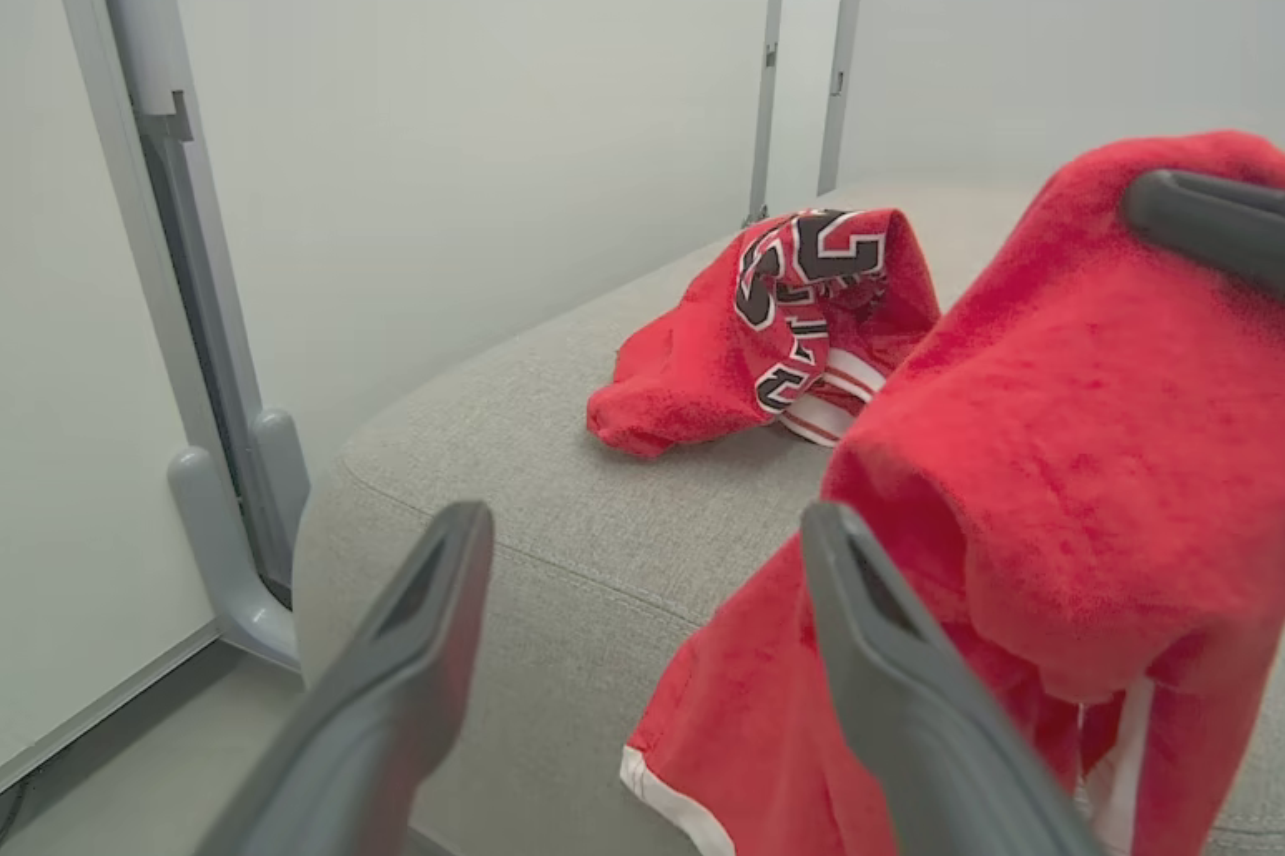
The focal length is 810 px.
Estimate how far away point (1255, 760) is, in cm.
28.0
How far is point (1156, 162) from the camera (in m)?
0.14
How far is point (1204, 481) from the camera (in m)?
0.12
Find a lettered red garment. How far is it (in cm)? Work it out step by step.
Location: (802, 316)
Edge pixels: (675, 444), (908, 225)
Apparent size = √((908 - 675)² + (444 - 225)²) = 320 px
Physical size ≈ 14.3 cm
Distance from the camera = focal length × physical size / apparent size = 810 × 14.3 / 320 = 36.2 cm
